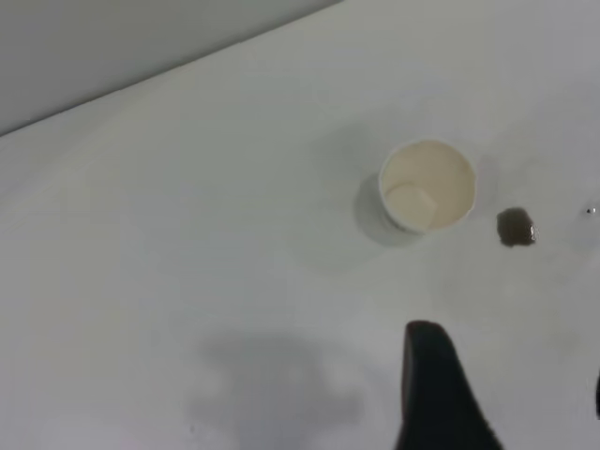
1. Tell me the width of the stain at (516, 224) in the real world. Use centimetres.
3.9cm.
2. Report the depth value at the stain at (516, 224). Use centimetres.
62.8cm.
